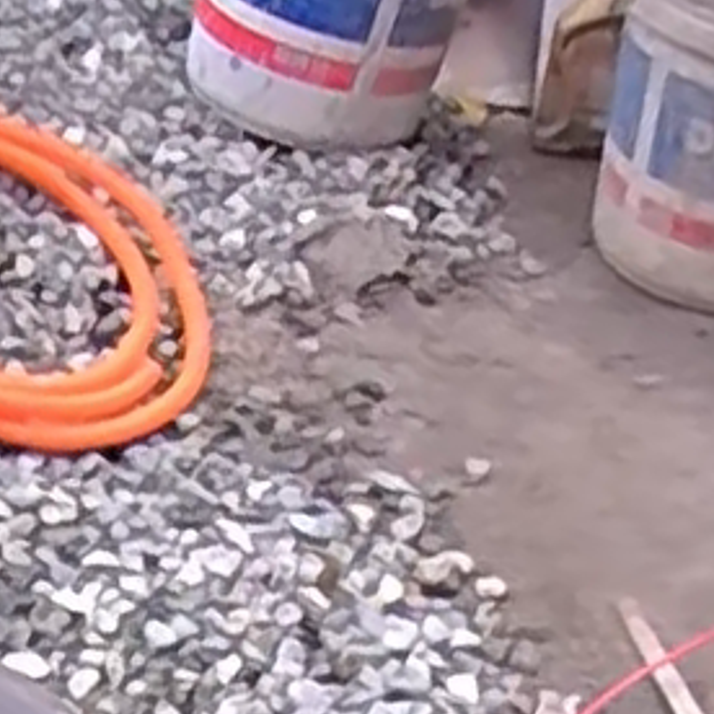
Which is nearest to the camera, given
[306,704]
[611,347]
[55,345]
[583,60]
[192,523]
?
[306,704]

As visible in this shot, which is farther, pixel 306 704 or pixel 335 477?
pixel 335 477

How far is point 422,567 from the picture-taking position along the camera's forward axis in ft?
4.021

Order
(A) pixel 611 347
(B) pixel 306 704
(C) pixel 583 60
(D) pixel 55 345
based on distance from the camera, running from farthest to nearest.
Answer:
(C) pixel 583 60, (A) pixel 611 347, (D) pixel 55 345, (B) pixel 306 704

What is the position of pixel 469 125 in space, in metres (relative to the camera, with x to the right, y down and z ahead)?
(0.129, -0.267, 1.876)

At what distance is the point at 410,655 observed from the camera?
44.56 inches

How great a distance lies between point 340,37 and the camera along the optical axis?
157.7 cm

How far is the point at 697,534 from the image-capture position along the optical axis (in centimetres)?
134.1

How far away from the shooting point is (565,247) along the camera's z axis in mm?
1628

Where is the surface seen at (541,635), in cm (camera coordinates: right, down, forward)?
(13.8, 20.8, 119.2)

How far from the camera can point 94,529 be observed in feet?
3.852

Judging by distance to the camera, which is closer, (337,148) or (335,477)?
(335,477)

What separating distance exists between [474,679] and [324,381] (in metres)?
0.376

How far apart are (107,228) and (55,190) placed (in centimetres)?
6.1

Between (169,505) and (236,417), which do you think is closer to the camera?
(169,505)

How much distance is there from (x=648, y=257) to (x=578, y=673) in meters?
0.557

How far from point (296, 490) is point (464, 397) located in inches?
8.27

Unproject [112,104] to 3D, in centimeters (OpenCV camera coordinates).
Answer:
(-25.2, -25.9, 164.1)

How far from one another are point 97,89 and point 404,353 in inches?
17.91

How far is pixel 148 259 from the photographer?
1.433 metres

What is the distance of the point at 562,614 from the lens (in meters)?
1.214

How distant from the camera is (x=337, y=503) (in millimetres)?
1282

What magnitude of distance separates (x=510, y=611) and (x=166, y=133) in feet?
2.175
